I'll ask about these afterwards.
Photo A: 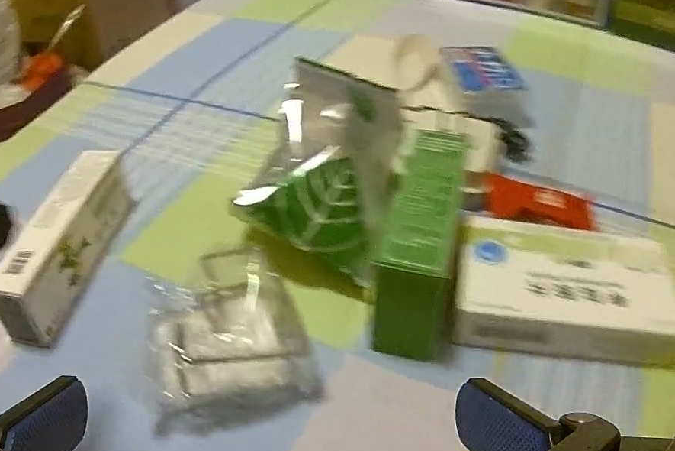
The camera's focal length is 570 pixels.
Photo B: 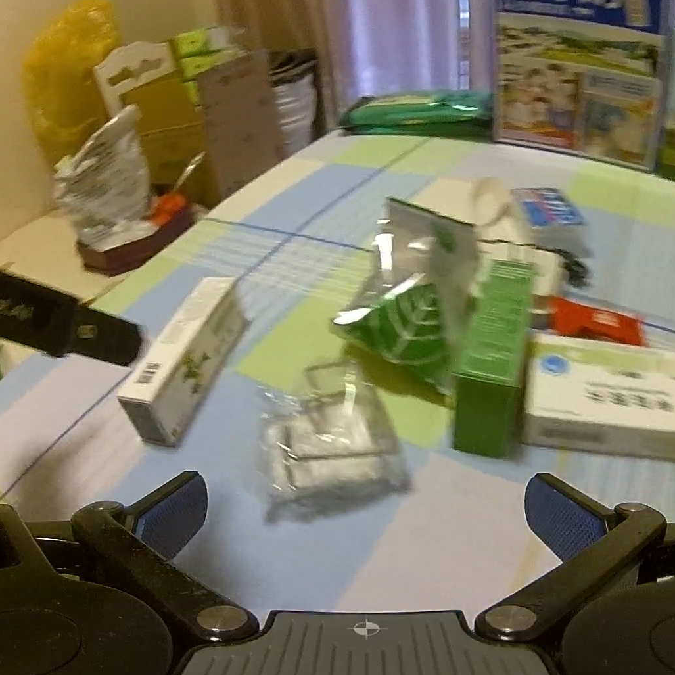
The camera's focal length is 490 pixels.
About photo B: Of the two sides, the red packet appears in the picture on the right.
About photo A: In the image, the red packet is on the right.
